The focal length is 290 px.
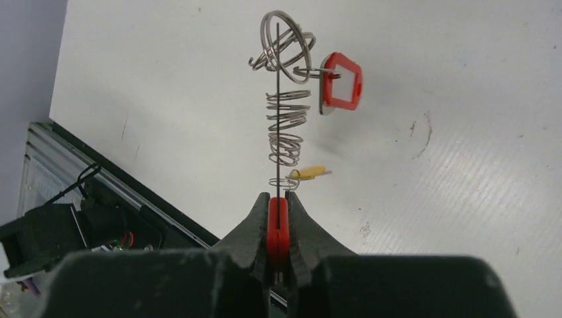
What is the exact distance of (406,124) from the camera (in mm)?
282

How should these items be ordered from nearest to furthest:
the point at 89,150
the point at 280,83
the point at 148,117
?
1. the point at 280,83
2. the point at 148,117
3. the point at 89,150

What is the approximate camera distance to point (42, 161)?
0.574 m

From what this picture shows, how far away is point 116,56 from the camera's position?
1.470ft

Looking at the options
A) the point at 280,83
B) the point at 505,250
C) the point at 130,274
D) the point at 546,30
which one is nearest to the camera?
the point at 130,274

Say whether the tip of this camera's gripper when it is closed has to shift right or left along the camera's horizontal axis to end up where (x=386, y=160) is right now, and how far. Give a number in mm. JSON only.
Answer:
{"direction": "right", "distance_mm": 109}

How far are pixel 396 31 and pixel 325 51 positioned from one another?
7.2 centimetres

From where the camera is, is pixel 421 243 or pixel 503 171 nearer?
pixel 503 171

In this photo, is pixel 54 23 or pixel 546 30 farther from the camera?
pixel 54 23

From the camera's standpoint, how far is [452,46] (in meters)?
0.260

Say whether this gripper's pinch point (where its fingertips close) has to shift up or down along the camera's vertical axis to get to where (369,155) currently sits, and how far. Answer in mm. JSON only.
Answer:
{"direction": "up", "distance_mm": 24}

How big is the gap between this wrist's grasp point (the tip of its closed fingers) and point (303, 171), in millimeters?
184

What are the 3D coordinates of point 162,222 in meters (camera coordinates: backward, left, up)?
(-0.442, 0.185, -0.095)

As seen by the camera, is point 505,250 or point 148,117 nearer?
point 505,250

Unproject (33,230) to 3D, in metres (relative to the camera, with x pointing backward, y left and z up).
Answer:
(-0.352, 0.309, -0.086)

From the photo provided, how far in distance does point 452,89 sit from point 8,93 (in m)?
0.724

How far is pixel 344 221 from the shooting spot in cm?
31.8

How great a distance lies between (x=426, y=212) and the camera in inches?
11.12

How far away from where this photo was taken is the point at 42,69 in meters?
0.554

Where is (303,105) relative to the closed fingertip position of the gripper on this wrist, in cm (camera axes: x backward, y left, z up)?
(-17.2, -2.6, 8.0)

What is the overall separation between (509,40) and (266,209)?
269 mm

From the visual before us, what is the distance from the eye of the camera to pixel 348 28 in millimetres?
297

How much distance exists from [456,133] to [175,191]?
14.31 inches

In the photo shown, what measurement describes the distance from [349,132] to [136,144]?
33.1 cm

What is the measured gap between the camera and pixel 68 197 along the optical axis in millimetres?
521

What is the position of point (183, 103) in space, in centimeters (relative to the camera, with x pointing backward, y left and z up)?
(-39.8, 13.6, 8.1)

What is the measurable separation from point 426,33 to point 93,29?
49.7 centimetres
